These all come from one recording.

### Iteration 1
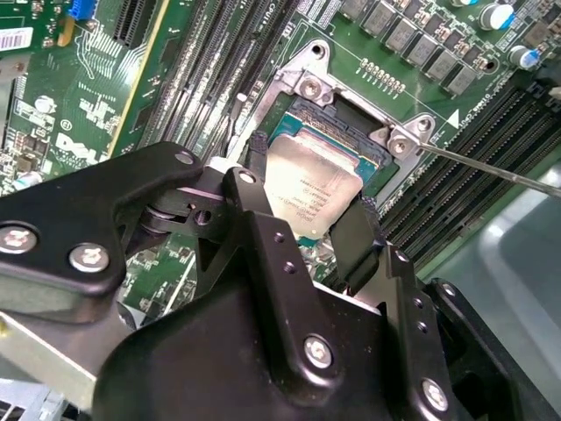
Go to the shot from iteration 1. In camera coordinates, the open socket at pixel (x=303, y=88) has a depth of 0.141 metres.

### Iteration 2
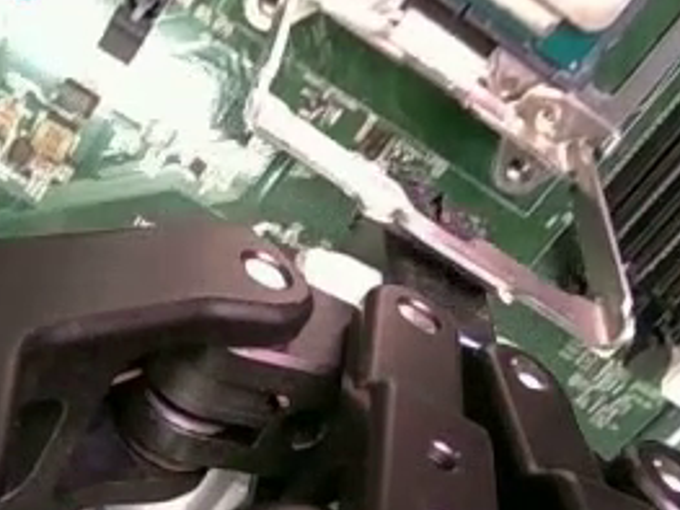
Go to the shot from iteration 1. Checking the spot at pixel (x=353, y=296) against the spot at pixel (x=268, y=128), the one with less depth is the spot at pixel (x=353, y=296).
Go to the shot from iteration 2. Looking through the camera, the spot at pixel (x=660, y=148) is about 0.196 metres away.
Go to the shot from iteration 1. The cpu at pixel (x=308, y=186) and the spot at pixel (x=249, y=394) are 0.098 metres apart.
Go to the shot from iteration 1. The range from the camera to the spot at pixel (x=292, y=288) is 0.073 metres.
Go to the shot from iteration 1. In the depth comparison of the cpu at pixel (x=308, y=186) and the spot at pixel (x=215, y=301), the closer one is the spot at pixel (x=215, y=301).
